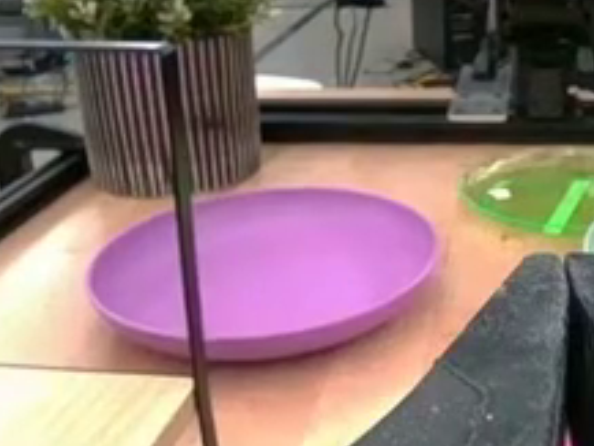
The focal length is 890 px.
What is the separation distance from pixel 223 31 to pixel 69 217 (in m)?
0.168

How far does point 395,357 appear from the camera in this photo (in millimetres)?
449

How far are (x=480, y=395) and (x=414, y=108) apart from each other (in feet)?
2.398

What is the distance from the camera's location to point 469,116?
2.437 feet

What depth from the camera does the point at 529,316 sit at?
0.085m

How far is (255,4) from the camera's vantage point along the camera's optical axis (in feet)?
2.138

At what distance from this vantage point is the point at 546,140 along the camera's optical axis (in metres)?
0.724

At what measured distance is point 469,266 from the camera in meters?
0.530

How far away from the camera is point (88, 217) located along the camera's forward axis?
0.663m

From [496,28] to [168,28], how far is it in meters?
0.275

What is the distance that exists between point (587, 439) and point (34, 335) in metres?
0.454

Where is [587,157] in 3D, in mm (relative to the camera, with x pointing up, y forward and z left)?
(51, 668, -227)

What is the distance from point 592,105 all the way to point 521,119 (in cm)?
6.7

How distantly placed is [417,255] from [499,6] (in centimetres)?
29.0

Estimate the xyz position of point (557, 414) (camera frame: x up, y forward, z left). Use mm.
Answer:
(-15, 67, -20)

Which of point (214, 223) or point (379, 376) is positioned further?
point (214, 223)

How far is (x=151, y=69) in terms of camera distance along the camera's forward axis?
0.642 m

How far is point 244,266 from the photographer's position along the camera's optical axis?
549 millimetres

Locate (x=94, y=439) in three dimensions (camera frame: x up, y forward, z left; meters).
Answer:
(-0.075, 0.340, 0.068)

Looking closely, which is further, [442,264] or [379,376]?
[442,264]
